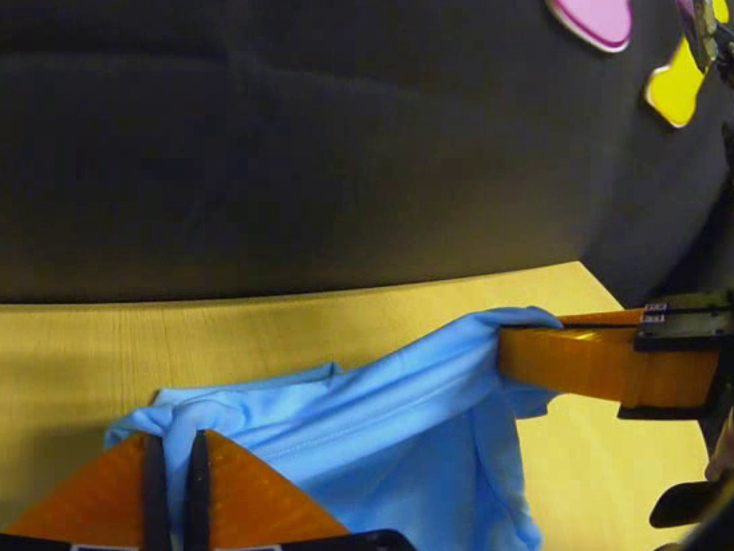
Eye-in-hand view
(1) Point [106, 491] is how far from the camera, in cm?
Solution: 8.2 centimeters
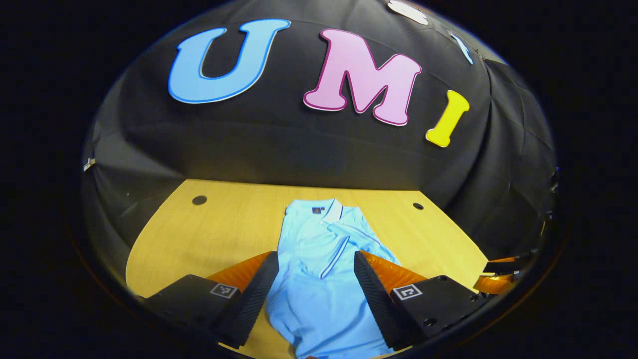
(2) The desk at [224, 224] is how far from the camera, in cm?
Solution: 34.9 centimeters
